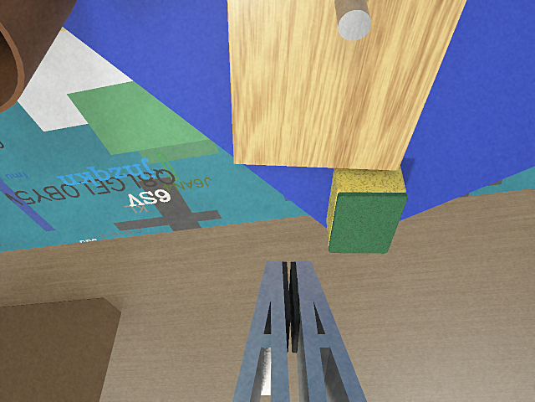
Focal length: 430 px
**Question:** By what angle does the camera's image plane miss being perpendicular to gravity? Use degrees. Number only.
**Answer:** 52

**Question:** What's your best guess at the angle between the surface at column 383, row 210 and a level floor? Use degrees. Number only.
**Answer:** 0

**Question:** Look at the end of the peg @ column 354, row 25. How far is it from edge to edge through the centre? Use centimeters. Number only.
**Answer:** 1.7

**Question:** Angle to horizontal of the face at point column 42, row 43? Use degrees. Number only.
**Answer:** 90

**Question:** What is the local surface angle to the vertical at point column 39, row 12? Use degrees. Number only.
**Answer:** 0

